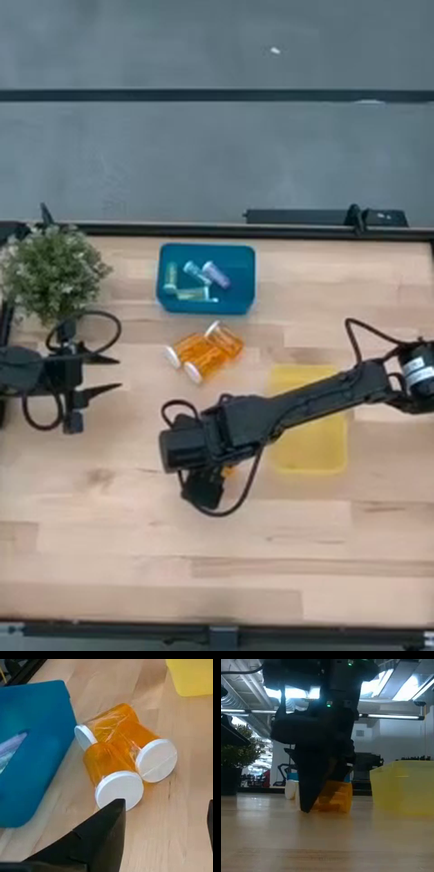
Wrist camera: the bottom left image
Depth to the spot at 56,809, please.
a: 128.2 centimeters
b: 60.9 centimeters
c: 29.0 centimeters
c
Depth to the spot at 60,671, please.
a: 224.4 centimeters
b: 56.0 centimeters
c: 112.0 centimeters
b
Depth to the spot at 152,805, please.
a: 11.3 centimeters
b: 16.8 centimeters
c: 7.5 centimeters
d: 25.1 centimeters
d
